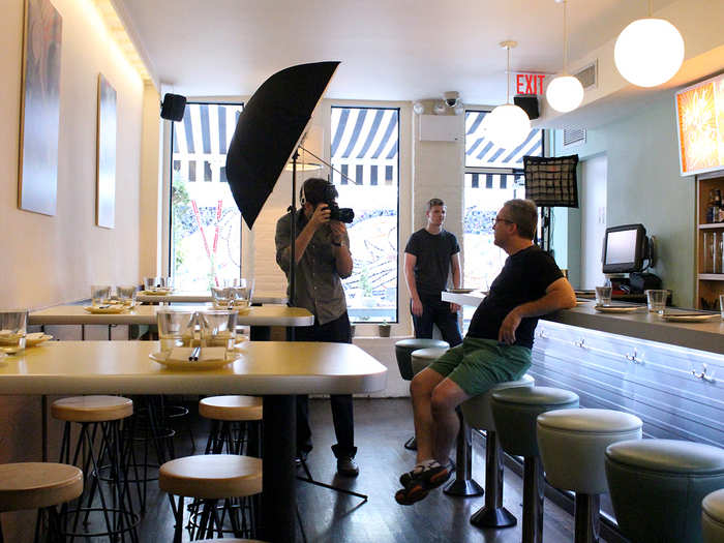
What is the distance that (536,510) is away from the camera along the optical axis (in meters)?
2.73

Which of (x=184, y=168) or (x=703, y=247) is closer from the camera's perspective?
(x=703, y=247)

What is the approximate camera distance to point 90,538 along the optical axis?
122 inches

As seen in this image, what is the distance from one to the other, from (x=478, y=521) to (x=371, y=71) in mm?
4248

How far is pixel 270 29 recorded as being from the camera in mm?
5305

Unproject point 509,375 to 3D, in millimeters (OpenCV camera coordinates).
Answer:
(604, 428, 2939)

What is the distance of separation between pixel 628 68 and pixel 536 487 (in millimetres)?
2186

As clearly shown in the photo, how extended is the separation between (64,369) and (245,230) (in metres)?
5.91

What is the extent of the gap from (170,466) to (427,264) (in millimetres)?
4276

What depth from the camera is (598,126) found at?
703 centimetres

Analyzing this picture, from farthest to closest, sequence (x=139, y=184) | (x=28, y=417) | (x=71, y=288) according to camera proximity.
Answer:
(x=139, y=184) > (x=71, y=288) > (x=28, y=417)

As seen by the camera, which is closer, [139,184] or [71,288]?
[71,288]

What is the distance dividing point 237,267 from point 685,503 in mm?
6163

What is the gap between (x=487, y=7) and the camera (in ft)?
15.7

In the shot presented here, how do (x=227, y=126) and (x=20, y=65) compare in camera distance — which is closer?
(x=20, y=65)

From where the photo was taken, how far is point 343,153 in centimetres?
753

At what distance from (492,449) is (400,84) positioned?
14.2ft

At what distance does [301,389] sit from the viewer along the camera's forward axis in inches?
55.7

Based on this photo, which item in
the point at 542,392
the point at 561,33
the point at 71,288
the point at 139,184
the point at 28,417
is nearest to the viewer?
the point at 542,392

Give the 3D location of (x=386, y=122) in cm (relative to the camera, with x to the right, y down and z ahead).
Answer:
(26, -159, 766)

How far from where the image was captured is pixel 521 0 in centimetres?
466

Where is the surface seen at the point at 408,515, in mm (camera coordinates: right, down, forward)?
(219, 1159, 3408)

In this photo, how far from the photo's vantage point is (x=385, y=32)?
5.30 m
